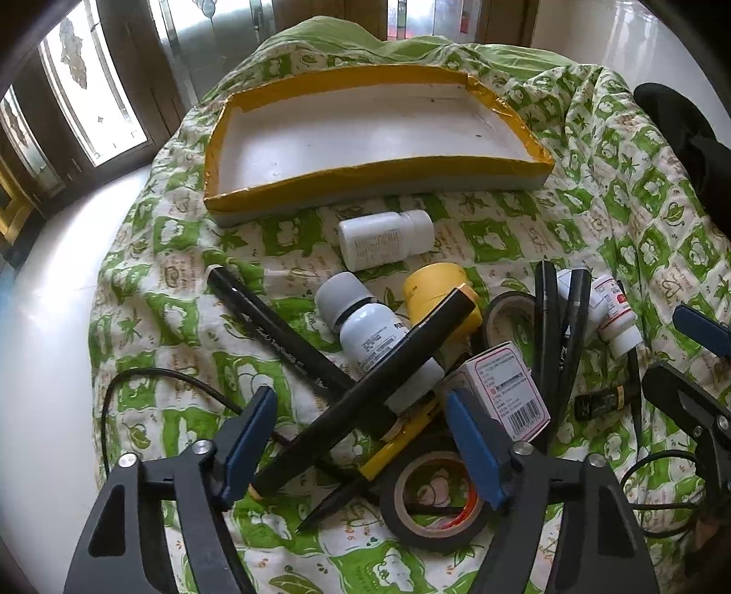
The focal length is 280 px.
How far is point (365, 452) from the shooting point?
133mm

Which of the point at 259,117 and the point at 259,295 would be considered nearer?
the point at 259,295

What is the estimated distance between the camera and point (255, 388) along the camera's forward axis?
133 millimetres

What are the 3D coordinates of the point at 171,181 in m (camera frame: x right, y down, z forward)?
(-0.179, -0.126, 0.198)

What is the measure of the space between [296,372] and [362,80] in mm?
321

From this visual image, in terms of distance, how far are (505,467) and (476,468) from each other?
0.014 metres

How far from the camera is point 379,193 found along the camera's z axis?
0.190 meters

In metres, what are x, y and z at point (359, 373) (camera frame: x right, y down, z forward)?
(-0.001, 0.033, 0.153)

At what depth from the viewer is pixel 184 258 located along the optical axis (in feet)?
0.539

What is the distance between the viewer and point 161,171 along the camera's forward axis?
21.1 centimetres

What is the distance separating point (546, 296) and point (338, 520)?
17.0 centimetres

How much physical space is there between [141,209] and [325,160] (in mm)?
178

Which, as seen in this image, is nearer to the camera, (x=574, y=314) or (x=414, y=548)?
(x=414, y=548)

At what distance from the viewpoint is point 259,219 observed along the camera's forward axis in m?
0.187

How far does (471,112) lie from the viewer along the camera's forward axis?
0.847ft

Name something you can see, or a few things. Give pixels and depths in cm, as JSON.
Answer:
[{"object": "black tape roll", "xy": [434, 498], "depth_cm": 12.7}, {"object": "grey-capped bottle", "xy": [375, 338], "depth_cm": 13.5}, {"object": "yellow-rimmed tray", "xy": [319, 182], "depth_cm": 16.7}, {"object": "long black marker", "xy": [365, 392], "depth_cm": 11.7}, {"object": "green quilt", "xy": [570, 219], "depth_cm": 20.6}, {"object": "yellow pen", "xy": [397, 443], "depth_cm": 13.1}]

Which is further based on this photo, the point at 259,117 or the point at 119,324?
the point at 259,117

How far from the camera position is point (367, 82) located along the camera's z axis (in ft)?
0.807
